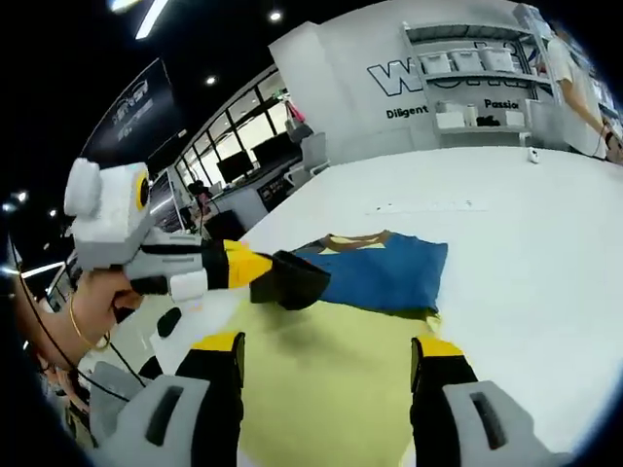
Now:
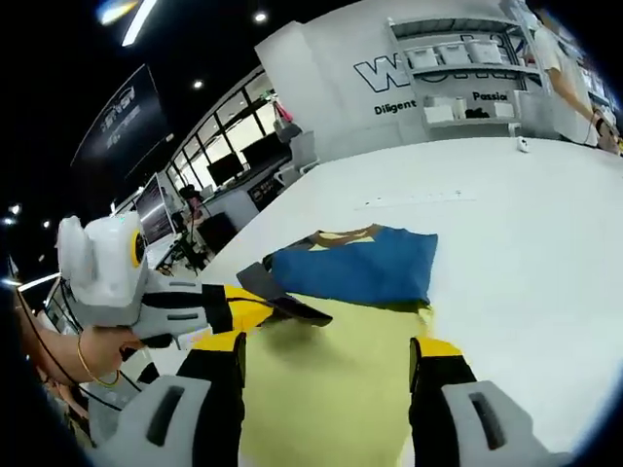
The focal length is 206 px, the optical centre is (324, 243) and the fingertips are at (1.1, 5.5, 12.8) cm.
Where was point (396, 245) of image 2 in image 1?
[406, 252]
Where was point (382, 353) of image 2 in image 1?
[388, 359]
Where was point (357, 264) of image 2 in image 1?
[367, 269]
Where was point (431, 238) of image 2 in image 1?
[441, 247]
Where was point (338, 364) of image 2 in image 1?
[343, 367]
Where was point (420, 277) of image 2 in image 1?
[429, 285]
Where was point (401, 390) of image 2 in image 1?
[404, 395]
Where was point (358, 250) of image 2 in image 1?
[369, 256]
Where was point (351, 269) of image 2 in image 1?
[361, 275]
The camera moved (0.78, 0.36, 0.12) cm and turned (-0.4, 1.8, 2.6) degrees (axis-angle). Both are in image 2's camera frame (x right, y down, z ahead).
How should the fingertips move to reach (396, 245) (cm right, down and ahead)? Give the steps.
Match in image 1: (406, 252)
Lens distortion: small
With the camera's turn undone = (406, 252) rotated by (0.4, -1.8, -2.6) degrees = (399, 247)
Parallax in x = 399 - 396 = 3 px, too small to triangulate
Depth ≈ 32.6 cm
Right of the camera ≈ 12.0 cm
Down from the camera ≈ 0.3 cm
From the fingertips = (right, down, depth) - fingertips = (12.0, 0.3, 32.6) - (1.1, 5.5, 12.8) = (10.9, -5.2, 19.8) cm
Between the fingers? no
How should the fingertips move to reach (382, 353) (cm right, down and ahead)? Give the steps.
Match in image 1: (388, 359)
Lens distortion: too large to triangulate
Depth ≈ 19.8 cm
Right of the camera ≈ 6.4 cm
Down from the camera ≈ 12.2 cm
From the fingertips = (right, down, depth) - fingertips = (6.4, 12.2, 19.8) - (1.1, 5.5, 12.8) = (5.3, 6.7, 7.0) cm
Between the fingers? no
